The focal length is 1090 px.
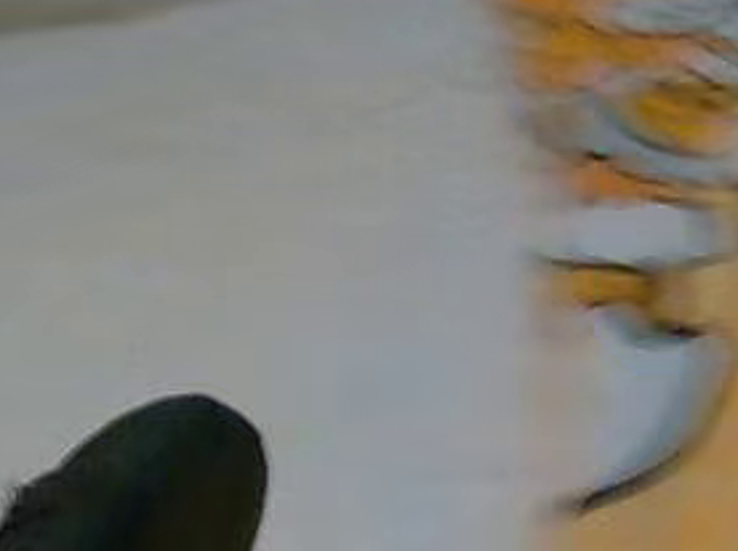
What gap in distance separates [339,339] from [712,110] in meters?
0.258

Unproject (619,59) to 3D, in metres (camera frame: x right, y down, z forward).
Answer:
(0.174, -0.148, 0.749)

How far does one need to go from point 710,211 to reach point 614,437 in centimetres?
14.3

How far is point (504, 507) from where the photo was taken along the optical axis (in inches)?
15.05

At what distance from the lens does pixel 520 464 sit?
40.1 centimetres

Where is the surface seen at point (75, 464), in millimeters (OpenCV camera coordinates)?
(-22, 15, 86)

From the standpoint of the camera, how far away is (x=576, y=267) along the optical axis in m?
0.511

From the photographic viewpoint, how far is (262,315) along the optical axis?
1.796 ft

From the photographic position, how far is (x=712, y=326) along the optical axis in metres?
0.400

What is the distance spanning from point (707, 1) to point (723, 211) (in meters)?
0.424

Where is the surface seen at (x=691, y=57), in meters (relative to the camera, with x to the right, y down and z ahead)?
(0.214, -0.145, 0.714)

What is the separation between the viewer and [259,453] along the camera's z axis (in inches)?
4.12

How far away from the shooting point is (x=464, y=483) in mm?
398

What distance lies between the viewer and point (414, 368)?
1.557 ft

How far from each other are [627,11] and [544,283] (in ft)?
1.399

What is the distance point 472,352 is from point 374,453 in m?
0.076

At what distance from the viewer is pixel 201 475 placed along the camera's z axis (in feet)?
0.297
